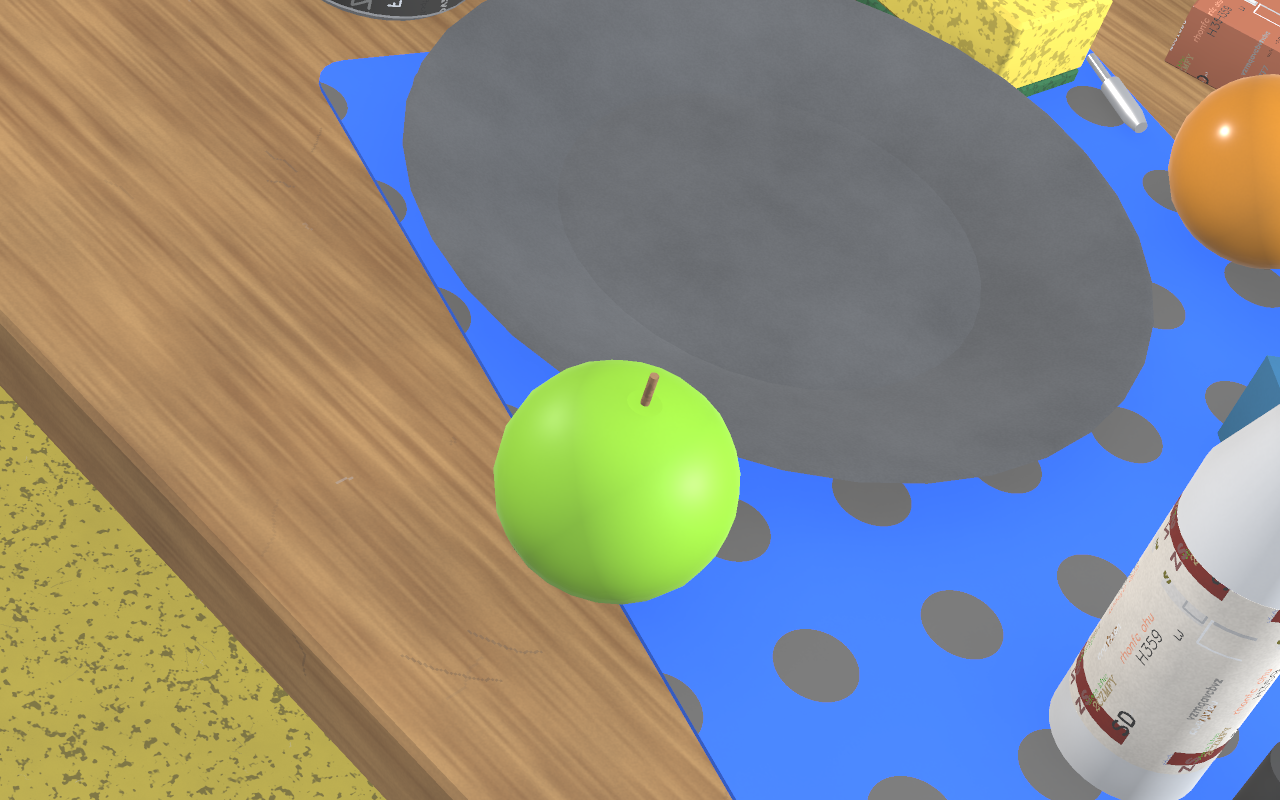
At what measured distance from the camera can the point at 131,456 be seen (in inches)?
22.54

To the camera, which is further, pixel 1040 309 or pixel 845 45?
pixel 845 45

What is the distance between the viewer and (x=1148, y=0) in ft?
2.903

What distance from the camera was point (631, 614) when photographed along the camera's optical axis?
22.58 inches

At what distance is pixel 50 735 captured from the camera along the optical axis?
1417 mm

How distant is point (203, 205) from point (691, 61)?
0.640 ft

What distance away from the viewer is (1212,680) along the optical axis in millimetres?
533

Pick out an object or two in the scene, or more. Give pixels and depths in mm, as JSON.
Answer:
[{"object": "plate", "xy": [785, 226], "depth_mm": 705}]

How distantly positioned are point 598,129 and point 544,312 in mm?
112

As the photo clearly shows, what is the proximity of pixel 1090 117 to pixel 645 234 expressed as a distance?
0.219 m

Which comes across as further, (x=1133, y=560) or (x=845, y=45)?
(x=845, y=45)

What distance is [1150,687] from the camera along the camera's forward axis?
54.3cm

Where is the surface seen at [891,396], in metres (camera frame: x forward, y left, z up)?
(0.655, -0.079, 0.001)

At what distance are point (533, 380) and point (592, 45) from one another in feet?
0.530

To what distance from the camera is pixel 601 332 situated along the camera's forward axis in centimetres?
63.5

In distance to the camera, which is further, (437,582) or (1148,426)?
(1148,426)

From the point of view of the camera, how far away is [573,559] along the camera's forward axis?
540 mm

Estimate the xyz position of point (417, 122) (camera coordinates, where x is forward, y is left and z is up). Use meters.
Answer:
(0.667, 0.071, 0.089)
